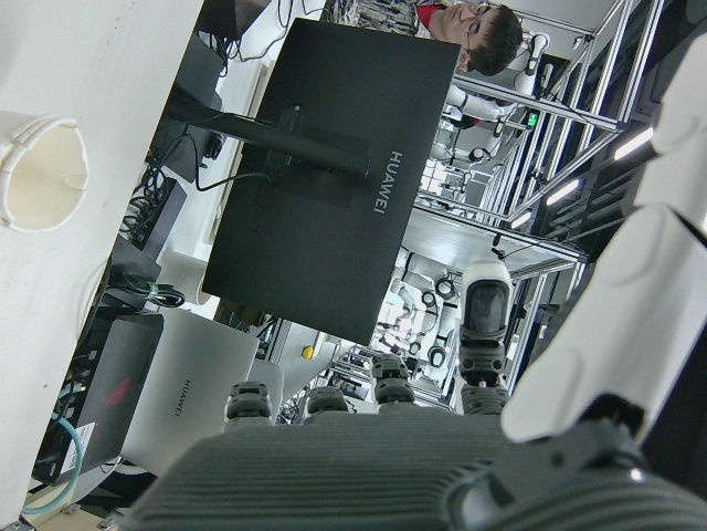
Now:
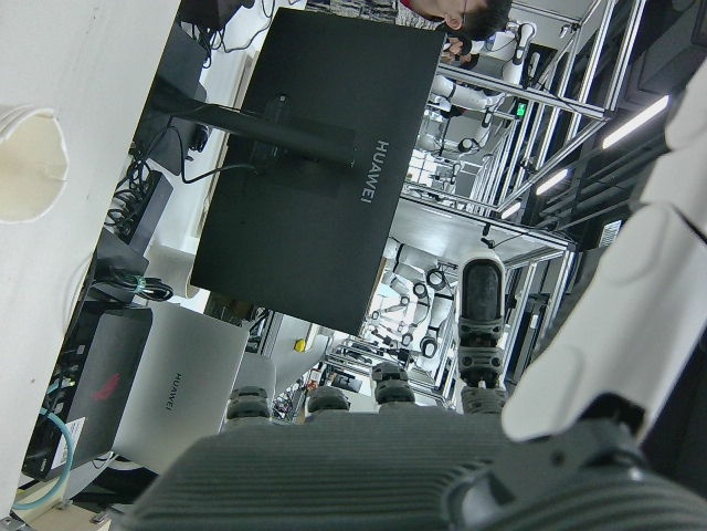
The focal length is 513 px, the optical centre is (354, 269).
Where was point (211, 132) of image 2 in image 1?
[225, 140]
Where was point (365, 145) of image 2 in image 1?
[379, 155]
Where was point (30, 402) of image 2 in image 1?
[42, 407]
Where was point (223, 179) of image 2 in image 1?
[237, 187]
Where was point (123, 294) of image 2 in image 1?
[135, 300]
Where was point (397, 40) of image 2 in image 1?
[413, 50]
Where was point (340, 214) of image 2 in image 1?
[353, 223]
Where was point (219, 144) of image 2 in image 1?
[233, 152]
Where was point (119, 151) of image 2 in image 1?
[137, 160]
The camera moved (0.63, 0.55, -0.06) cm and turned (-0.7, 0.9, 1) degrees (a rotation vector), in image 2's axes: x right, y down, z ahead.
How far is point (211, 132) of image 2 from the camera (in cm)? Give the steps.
Same point in image 1: (225, 140)
Lens distortion: small
Without the rotation = (225, 140) rotated by (0.7, -0.9, -1) degrees = (214, 135)
Shift in x = 214 - 211 = 3 px, too small to triangulate
Estimated depth ~ 104.7 cm
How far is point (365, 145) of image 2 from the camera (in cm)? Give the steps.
Same point in image 1: (379, 155)
Lens distortion: small
Without the rotation = (379, 155) rotated by (0.7, -0.9, -1) degrees = (369, 148)
Shift in x = 369 - 365 = 4 px, too small to triangulate
Estimated depth ~ 84.6 cm
